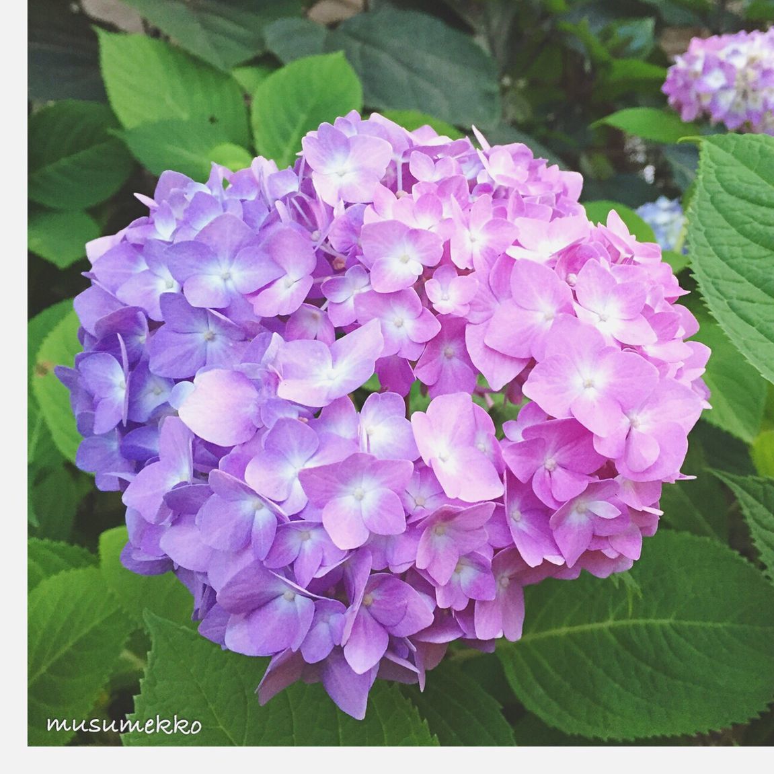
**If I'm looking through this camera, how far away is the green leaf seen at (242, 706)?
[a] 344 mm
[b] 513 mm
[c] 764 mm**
[a] 344 mm

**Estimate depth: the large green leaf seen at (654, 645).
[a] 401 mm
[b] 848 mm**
[a] 401 mm

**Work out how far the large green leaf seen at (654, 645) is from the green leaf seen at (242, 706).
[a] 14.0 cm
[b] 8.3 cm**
[a] 14.0 cm

